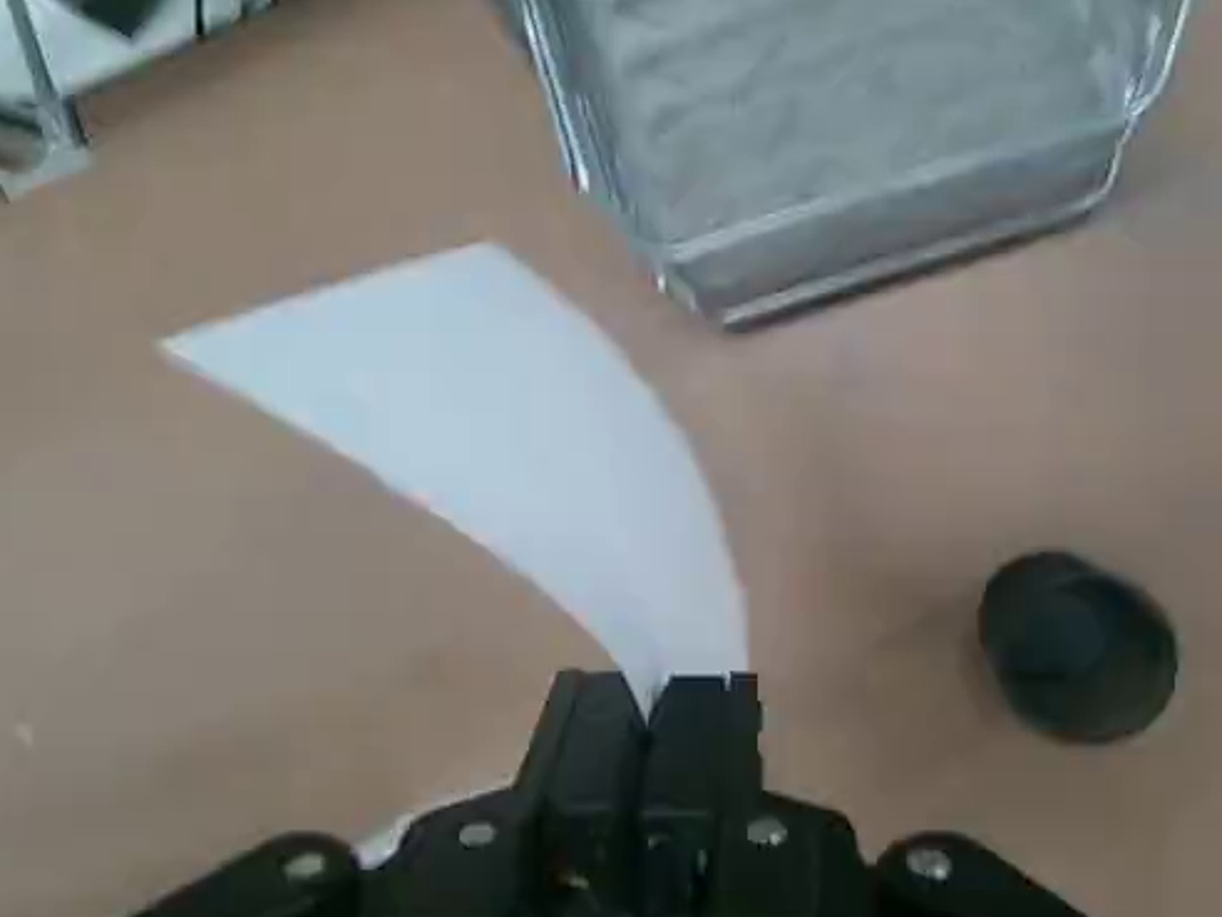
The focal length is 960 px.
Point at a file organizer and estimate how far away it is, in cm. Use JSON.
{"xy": [833, 41], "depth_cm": 44.2}
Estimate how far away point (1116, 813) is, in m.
0.577
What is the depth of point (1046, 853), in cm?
58.3
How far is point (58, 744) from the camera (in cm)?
68.7
